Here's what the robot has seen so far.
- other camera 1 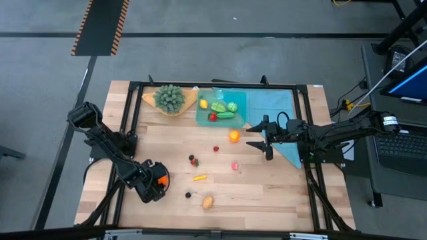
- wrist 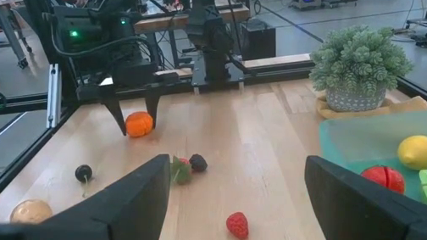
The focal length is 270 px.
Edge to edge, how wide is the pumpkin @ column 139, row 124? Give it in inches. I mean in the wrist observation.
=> Probably around 1.9 inches.
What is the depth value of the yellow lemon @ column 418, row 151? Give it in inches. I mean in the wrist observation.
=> It's about 13.1 inches away.
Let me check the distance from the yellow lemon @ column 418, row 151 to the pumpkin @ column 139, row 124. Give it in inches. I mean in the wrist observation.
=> Around 16.8 inches.
